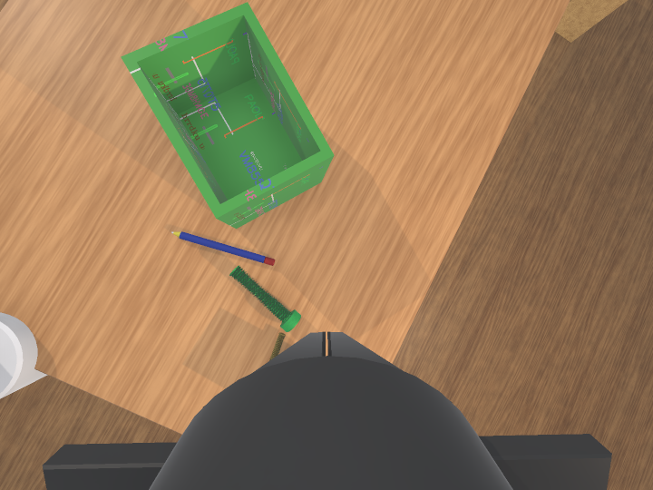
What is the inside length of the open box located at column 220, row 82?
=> About 132mm.
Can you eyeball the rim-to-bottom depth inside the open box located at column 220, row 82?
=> About 89mm.
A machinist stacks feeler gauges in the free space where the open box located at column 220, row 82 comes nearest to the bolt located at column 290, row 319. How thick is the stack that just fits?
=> About 42mm.
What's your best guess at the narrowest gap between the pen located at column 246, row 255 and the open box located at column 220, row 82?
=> About 21mm.
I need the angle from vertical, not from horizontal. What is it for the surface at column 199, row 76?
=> About 0 deg.
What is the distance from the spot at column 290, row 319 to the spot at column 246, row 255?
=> About 88mm.
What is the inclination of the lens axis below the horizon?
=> About 82 deg.
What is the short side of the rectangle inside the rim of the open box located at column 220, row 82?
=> About 97mm.
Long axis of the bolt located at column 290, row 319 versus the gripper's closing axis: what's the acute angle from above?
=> About 44 deg.
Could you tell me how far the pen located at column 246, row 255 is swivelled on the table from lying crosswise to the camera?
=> About 17 deg.
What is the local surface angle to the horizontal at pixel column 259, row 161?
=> About 0 deg.
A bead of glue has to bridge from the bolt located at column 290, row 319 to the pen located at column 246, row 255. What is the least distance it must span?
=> About 11mm.
